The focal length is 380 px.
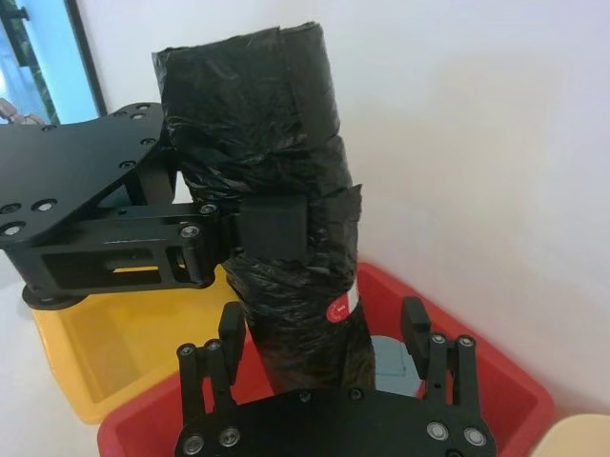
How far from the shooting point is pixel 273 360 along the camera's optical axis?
0.151 meters

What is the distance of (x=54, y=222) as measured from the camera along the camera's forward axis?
0.114 metres

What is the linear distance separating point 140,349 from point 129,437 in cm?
12.6

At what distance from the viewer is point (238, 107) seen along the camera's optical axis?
0.101 metres

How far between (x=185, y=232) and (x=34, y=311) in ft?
0.853

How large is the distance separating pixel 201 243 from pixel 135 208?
29 mm

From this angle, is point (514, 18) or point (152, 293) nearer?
point (514, 18)

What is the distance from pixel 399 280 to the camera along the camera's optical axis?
332 mm

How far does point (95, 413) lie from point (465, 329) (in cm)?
26.7

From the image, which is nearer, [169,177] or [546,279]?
[169,177]

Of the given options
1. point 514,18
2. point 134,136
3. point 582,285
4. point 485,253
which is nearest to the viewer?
point 134,136

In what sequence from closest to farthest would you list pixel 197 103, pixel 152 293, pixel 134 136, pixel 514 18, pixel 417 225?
pixel 197 103 < pixel 134 136 < pixel 514 18 < pixel 417 225 < pixel 152 293

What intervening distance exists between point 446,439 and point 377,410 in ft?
0.053

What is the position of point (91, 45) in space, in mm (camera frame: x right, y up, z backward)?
(-414, 353, -711)

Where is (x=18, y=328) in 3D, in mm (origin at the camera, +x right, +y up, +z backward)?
(-278, -97, -357)

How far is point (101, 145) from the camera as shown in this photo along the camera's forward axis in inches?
5.90

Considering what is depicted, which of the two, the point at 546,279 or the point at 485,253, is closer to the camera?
the point at 546,279

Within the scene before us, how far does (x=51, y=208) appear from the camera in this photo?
0.119 meters

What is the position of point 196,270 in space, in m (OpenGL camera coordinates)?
(-0.037, -0.014, -0.125)

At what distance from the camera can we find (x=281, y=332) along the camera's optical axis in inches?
5.48

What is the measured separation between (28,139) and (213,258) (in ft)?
0.311

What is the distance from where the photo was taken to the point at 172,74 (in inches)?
3.98

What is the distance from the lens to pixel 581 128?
7.58 inches
